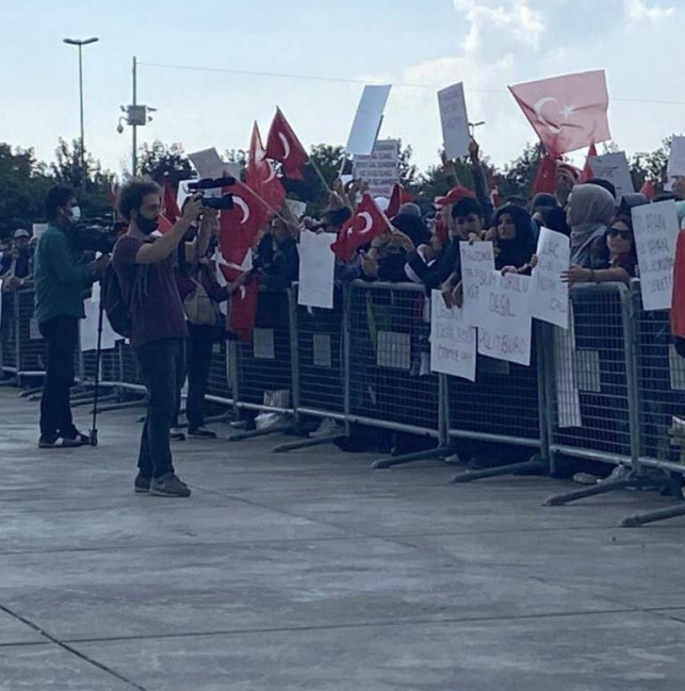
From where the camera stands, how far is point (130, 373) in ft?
70.4

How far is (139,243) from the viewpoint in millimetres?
12080

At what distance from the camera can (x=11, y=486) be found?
13.0 meters

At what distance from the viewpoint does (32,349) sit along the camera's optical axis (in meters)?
25.4

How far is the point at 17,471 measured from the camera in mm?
14064

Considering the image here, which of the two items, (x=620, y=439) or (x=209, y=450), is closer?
(x=620, y=439)

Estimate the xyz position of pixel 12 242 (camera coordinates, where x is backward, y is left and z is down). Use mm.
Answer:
(-27550, 4497, -1409)

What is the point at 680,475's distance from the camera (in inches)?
462

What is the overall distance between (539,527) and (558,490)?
1874mm

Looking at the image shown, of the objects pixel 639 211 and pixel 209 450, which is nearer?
pixel 639 211

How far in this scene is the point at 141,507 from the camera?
457 inches

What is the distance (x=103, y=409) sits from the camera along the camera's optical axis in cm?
2046

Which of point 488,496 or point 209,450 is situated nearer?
point 488,496

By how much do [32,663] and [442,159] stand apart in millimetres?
10262

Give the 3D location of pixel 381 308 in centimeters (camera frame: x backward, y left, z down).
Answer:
(-1493, -29, -28)

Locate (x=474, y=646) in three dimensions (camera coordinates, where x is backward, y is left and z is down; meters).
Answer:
(-7.04, -0.46, 1.06)

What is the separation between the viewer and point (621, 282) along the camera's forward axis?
465 inches

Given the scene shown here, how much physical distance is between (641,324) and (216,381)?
731cm

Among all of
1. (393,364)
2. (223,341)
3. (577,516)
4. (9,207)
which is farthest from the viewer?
(9,207)

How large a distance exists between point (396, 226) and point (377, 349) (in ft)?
3.43

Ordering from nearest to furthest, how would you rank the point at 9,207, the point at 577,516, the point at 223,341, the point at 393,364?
the point at 577,516, the point at 393,364, the point at 223,341, the point at 9,207

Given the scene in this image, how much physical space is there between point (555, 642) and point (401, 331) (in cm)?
765

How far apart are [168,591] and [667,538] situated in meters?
2.84
